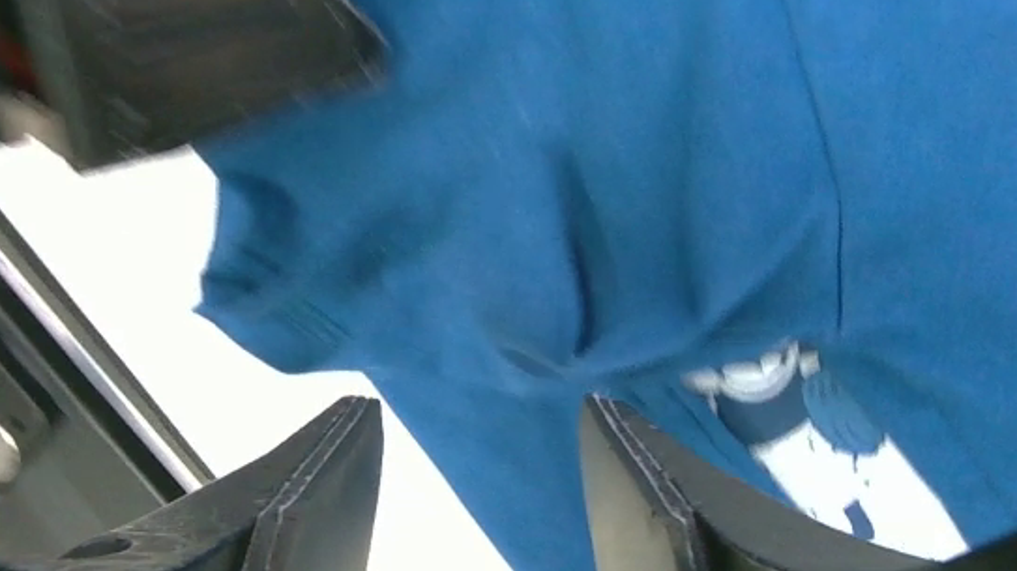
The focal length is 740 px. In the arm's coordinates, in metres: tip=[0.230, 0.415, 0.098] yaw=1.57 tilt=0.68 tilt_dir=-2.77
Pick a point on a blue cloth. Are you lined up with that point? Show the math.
Blue cloth: at (707, 115)
Going straight down, the gripper lands at: (537, 320)
Offset right in the image ≈ 0.043 m
Offset up in the image ≈ 0.058 m
Image right, in the arm's axes = (cos(yaw), sin(yaw)) = (cos(1.57), sin(1.57)) = (0.001, 1.000)
Image up, in the arm's axes = (-sin(yaw), cos(yaw)) = (-1.000, 0.001)
Move = offset right × image right + offset up × image up = 0.043 × (0.001, 1.000) + 0.058 × (-1.000, 0.001) = (-0.058, 0.043) m
New position = tip + move = (0.230, 0.415) + (-0.058, 0.043) = (0.172, 0.458) m
Length of the move = √((-0.058)² + 0.043²) = 0.072 m
Lined up (within 0.02 m)? 0.072 ≥ 0.02, so no
